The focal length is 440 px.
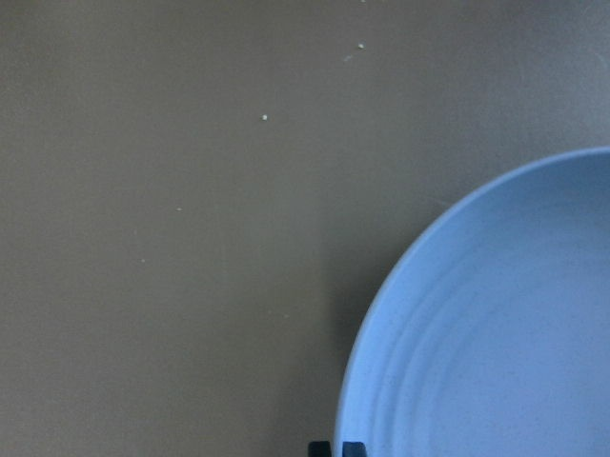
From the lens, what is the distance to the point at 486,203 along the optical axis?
0.173m

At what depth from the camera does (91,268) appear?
0.572ft

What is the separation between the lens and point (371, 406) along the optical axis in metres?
0.168

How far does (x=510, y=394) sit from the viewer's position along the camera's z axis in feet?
0.590

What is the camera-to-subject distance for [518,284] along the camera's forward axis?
0.600 ft

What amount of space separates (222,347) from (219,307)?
0.016 m

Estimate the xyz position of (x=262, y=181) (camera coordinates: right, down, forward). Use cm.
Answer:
(-1.8, -2.1, 18.3)

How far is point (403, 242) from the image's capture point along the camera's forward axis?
188 millimetres

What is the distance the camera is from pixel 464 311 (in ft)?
0.589

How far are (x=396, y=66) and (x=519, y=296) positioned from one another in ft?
0.362

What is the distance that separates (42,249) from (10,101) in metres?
0.060

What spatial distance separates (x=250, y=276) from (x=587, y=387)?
5.69 inches

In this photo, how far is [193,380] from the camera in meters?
0.176

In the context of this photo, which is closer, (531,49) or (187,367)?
(187,367)

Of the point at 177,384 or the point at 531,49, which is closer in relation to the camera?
the point at 177,384

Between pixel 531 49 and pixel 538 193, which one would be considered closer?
pixel 538 193

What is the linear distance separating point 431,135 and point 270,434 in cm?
14.2

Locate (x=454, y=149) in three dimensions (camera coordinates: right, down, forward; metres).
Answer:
(0.065, -0.035, 0.193)

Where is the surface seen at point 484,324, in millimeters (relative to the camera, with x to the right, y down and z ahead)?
(73, 38, 181)

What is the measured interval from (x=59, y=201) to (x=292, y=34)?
0.117 m

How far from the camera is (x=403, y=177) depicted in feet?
0.622
